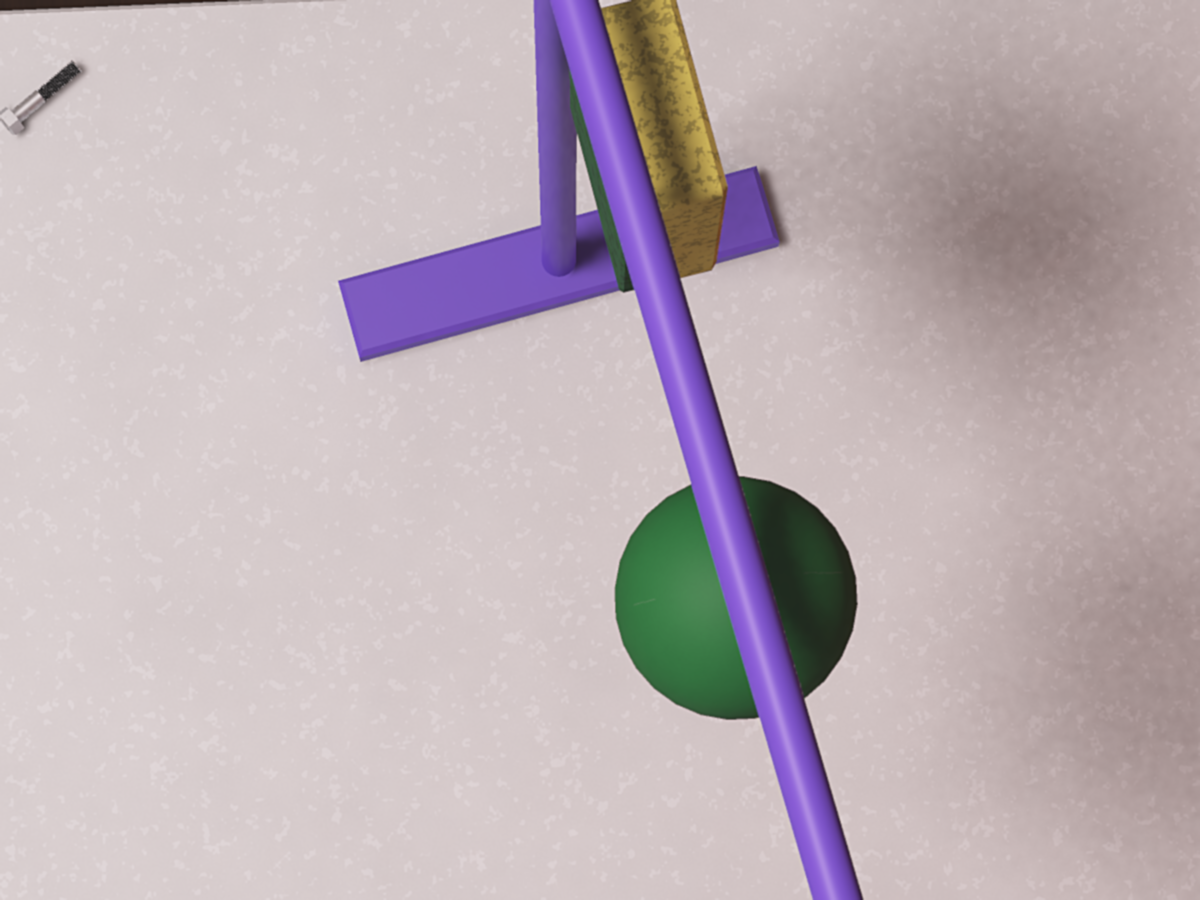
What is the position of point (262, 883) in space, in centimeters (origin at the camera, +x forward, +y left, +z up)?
(137.7, 12.1, -15.6)

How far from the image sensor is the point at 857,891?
97.9 cm

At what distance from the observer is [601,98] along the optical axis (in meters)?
1.013

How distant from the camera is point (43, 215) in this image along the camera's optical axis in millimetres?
1420

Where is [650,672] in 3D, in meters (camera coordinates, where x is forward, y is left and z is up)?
(1.039, -0.014, -0.060)

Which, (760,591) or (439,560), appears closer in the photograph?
(760,591)

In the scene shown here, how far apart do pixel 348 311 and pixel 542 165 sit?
0.561 feet

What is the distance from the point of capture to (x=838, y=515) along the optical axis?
140.2 cm

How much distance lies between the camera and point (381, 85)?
1430 millimetres

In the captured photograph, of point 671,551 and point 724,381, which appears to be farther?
point 724,381

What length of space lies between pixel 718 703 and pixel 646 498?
373mm

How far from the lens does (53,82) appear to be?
55.98 inches

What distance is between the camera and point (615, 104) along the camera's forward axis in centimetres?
101.3

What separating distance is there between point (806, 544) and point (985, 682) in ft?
1.240

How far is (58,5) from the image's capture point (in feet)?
6.909

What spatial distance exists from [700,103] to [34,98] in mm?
438
